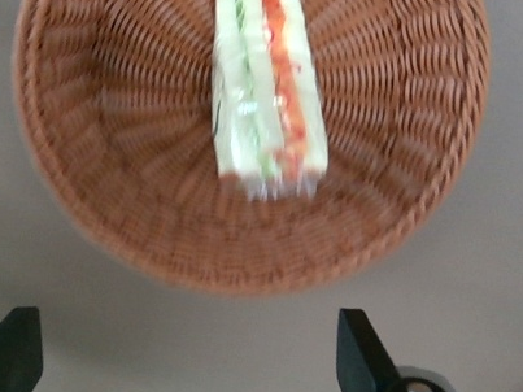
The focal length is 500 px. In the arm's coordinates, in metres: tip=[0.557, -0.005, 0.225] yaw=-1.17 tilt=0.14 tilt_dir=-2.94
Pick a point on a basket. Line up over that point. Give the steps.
Basket: at (113, 47)
Going straight down, the gripper lands at: (213, 182)
Error right in the picture ≈ -0.073 m
Error up in the picture ≈ 0.066 m
Picture right, in the arm's axes = (cos(yaw), sin(yaw)) = (cos(-1.17), sin(-1.17)) = (0.390, -0.921)
Picture up, in the arm's axes = (-sin(yaw), cos(yaw)) = (0.921, 0.390)
Move = error right × picture right + error up × picture up = -0.073 × (0.390, -0.921) + 0.066 × (0.921, 0.390) = (0.032, 0.093) m
Target = tip + move = (0.557, -0.005) + (0.032, 0.093) = (0.589, 0.088) m
Length of the move = √(0.032² + 0.093²) = 0.098 m
Lined up already (within 0.02 m)? 0.098 ≥ 0.02, so no
